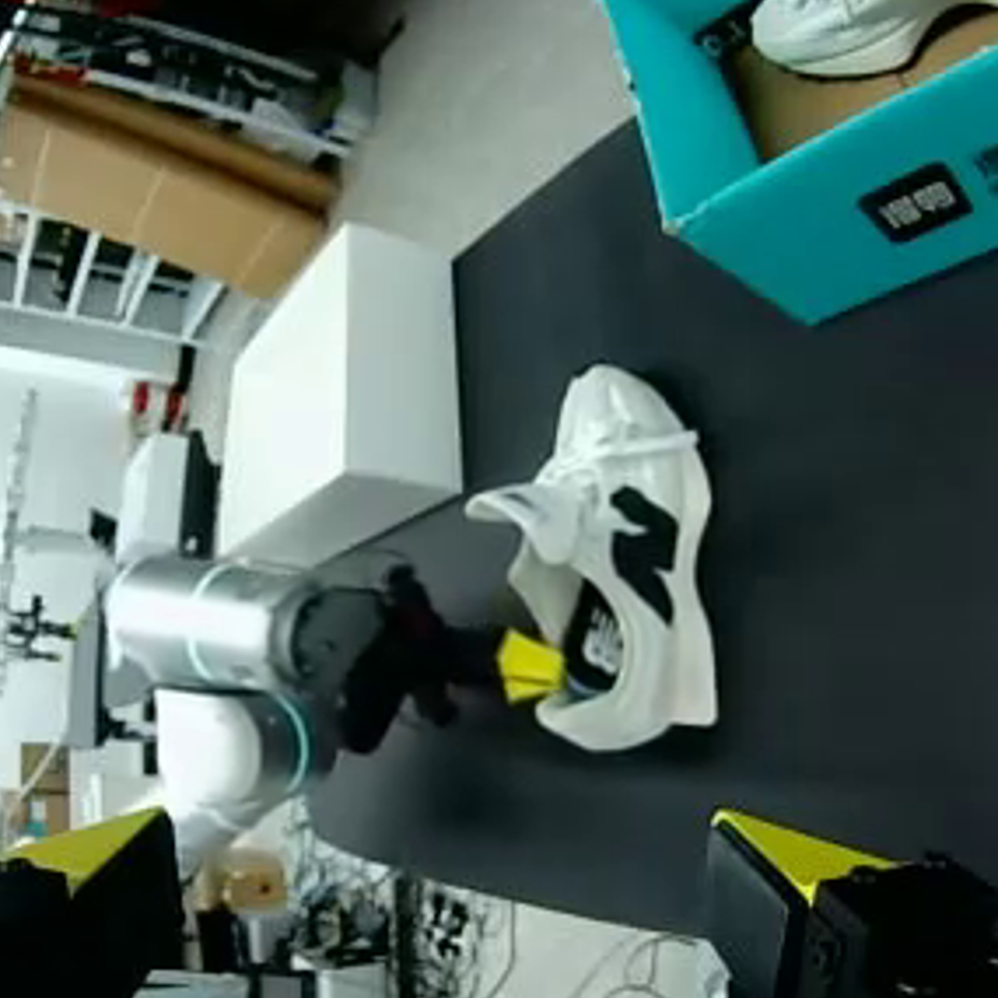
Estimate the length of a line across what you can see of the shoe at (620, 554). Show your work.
Actual size: about 13.9 cm
Endpoints: (514, 586), (702, 531)
Apparent size = sqrt((702 - 514)^2 + (586 - 531)^2) = 196 px
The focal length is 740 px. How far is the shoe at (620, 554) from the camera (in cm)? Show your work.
Distance = focal length * actual size / apparent size = 740 * 13.9 / 196 = 52.5 cm
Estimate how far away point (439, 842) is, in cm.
73.5
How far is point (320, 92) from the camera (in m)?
3.126
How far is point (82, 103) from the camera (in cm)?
261.5
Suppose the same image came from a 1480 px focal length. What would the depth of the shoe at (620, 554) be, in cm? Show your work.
Distance = focal length * actual size / apparent size = 1480 * 13.9 / 196 = 105.0 cm
